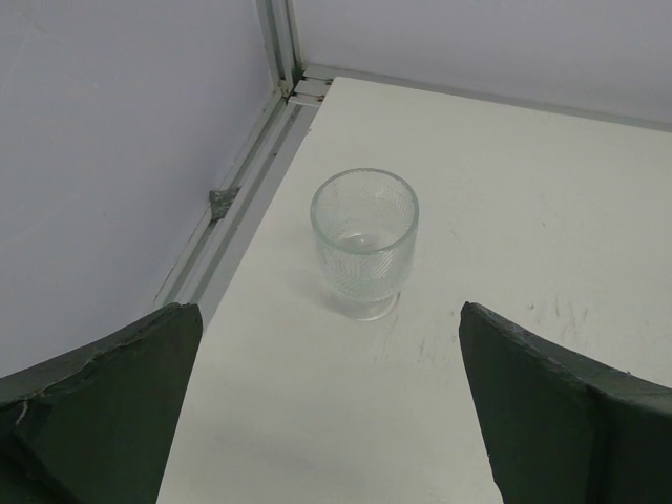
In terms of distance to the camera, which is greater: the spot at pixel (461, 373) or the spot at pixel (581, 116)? The spot at pixel (581, 116)
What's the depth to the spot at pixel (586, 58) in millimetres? Approximately 432 mm
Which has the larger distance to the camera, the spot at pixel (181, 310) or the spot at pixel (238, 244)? The spot at pixel (238, 244)
